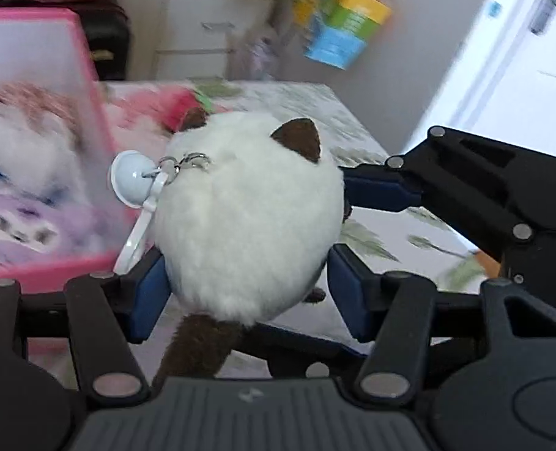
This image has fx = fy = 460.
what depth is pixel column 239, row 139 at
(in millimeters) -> Roughly 155 millimeters from the viewpoint.
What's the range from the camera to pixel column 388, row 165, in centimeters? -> It's about 19.0 centimeters away.
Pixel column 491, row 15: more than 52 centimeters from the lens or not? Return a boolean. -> true
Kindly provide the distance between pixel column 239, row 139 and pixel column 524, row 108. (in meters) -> Roughly 1.036 meters.
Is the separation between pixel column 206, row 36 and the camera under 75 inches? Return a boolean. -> true
